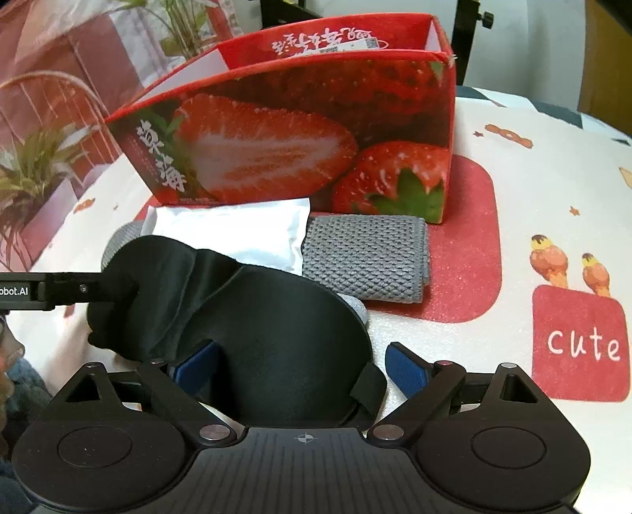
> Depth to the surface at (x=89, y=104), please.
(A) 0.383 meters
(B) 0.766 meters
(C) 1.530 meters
(A)
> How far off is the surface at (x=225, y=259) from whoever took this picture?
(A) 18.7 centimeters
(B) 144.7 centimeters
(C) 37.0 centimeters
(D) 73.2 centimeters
(A)
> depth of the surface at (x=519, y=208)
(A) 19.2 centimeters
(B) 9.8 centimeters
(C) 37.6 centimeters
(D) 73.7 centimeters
(A)
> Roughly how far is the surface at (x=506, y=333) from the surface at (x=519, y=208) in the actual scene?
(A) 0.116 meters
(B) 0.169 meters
(A)
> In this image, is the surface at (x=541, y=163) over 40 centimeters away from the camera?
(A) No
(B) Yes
(A)
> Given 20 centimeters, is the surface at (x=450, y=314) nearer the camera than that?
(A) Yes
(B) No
(A)
